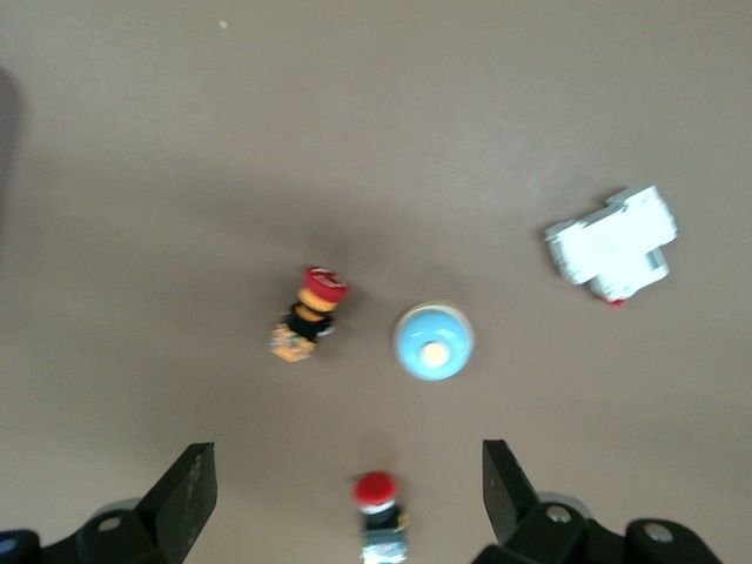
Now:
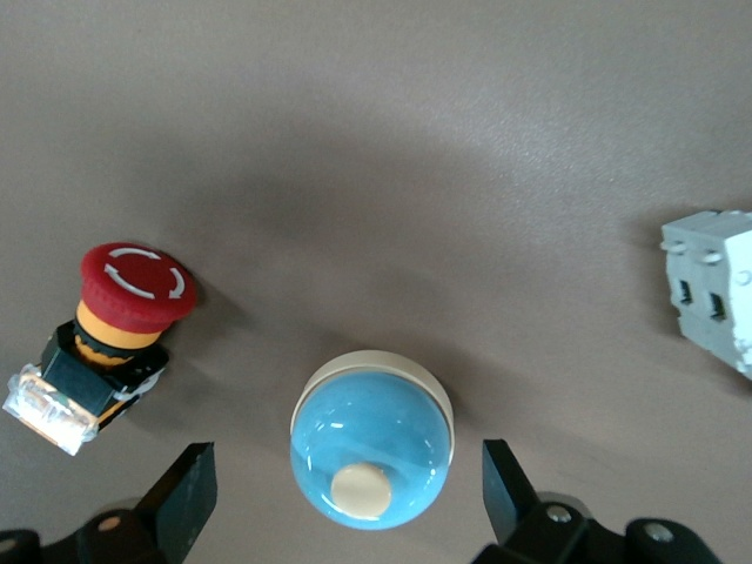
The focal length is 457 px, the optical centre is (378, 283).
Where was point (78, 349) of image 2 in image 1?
[300, 315]
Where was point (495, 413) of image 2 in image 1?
[486, 324]
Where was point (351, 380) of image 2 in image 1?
[421, 313]
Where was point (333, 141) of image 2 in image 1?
[400, 212]
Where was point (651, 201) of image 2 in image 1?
[537, 220]
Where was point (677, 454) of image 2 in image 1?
[572, 331]
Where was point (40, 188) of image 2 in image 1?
[268, 248]
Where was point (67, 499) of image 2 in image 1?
[280, 403]
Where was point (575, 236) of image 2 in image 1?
[508, 239]
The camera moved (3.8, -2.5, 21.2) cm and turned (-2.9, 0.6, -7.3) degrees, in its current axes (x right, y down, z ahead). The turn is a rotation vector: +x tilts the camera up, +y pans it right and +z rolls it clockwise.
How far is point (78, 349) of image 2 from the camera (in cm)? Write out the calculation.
Match in image 1: (300, 315)
Lens distortion: small
Without the rotation = (300, 315) rotated by (2.9, -0.6, 7.3) degrees = (293, 281)
Parallax in x = 293 - 78 = 215 px
Pixels from centre = 293 - 378 = -85 px
Depth = (focal length * move right - pixels from centre * move ahead) / parallax = (457 * 3.8 - (-85) * 21.2) / 215 = (1736.6 - (-1802)) / 215 = 3538.6 / 215 = 16.5 cm
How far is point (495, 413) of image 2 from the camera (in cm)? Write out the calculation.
Match in image 1: (486, 324)
Lens distortion: small
Without the rotation = (486, 324) rotated by (2.9, -0.6, 7.3) degrees = (476, 314)
Parallax in y = 314 - 413 = -99 px
Pixels from centre = 314 - 283 = 31 px
Depth = (focal length * move down - pixels from centre * move ahead) / parallax = (457 * (-2.5) - 31 * 21.2) / (-99) = (-1142.5 - 657.2) / (-99) = -1799.7 / (-99) = 18.2 cm
